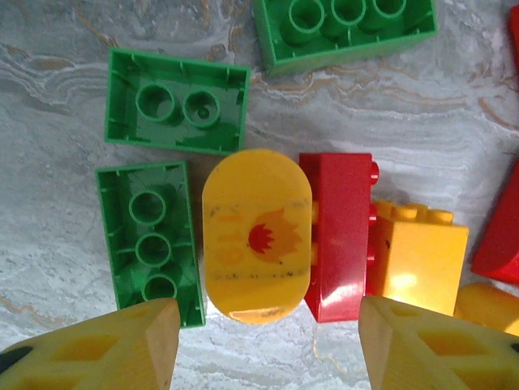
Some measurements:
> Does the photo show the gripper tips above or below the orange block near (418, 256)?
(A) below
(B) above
A
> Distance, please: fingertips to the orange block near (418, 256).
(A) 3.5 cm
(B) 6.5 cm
B
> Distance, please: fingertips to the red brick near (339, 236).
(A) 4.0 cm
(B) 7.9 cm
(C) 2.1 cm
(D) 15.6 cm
A
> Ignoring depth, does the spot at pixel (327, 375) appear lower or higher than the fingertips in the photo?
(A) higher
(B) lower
B
